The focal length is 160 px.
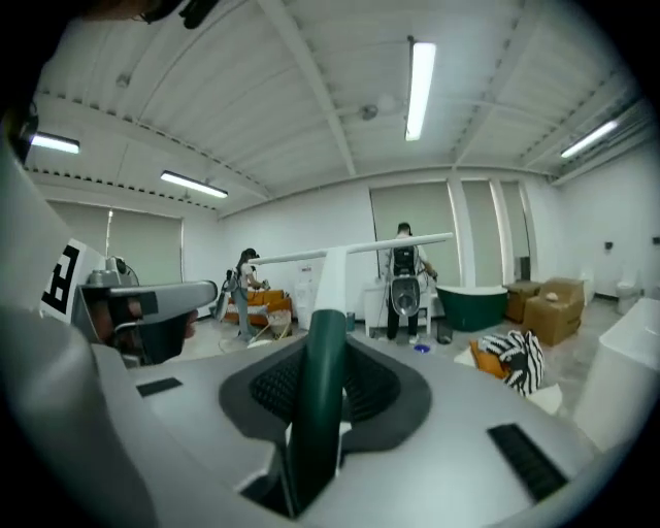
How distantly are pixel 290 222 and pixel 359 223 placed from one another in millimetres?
1407

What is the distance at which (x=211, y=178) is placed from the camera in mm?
2208

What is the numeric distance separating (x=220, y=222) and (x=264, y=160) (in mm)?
2678

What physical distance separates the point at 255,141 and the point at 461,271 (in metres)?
3.790

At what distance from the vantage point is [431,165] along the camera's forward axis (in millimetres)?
2100

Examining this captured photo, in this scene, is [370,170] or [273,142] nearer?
[273,142]

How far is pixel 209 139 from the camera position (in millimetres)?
1362

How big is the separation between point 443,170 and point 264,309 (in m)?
4.072

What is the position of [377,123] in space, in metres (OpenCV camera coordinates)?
(0.586, -1.723, 1.514)

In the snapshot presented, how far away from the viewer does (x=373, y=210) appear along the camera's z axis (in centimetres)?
268.4

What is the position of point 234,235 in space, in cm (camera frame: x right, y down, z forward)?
(-244.0, -65.4, 354.9)

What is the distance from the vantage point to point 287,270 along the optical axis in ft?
10.202

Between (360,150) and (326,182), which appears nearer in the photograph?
(360,150)

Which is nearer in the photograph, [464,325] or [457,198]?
[464,325]

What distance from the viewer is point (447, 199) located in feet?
7.587

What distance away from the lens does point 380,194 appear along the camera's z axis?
2647 mm

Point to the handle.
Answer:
(322, 362)

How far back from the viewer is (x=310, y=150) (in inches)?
78.96
